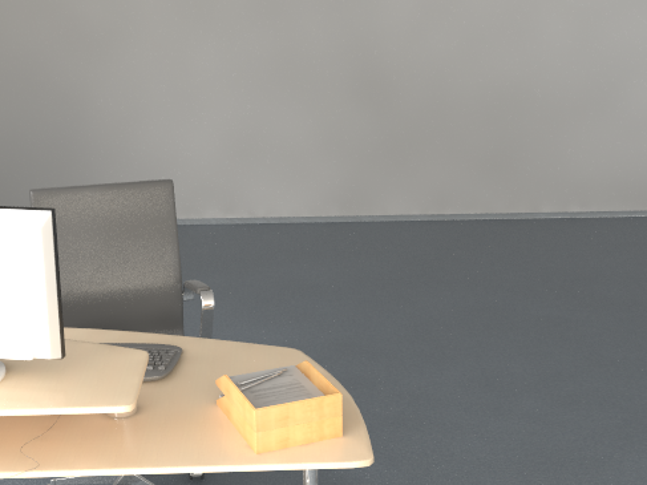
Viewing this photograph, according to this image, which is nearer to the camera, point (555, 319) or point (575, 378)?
point (575, 378)

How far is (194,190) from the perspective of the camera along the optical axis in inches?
287

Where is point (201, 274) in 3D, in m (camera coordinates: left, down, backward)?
(0.66, 0.17, -6.41)

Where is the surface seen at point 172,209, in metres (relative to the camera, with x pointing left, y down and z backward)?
(0.53, -0.12, -4.11)

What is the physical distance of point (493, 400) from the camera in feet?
15.8

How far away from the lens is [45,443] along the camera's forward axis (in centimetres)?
291

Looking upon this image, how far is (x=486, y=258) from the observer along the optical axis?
6.62 m

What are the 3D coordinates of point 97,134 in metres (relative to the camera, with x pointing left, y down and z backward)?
(1.37, -0.65, -7.18)

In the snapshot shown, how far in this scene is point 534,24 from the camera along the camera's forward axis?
7.05 meters

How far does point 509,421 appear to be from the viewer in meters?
4.64

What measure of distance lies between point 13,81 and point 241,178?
147 cm

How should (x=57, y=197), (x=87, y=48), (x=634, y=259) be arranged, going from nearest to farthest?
(x=57, y=197) → (x=634, y=259) → (x=87, y=48)

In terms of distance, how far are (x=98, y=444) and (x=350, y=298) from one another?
3.20 metres

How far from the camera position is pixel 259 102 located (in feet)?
23.4

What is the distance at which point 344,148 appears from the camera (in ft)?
23.8

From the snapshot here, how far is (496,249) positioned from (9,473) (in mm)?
4395

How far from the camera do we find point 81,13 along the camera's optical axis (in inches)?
274

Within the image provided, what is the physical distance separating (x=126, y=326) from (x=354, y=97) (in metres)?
3.37

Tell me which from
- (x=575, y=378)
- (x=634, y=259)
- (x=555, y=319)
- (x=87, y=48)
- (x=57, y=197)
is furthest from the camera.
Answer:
(x=87, y=48)

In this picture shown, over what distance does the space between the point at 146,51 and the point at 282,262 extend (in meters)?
1.57

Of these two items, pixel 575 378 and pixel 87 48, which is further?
pixel 87 48

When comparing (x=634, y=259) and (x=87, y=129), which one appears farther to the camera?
(x=87, y=129)

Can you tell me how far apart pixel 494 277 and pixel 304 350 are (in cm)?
141
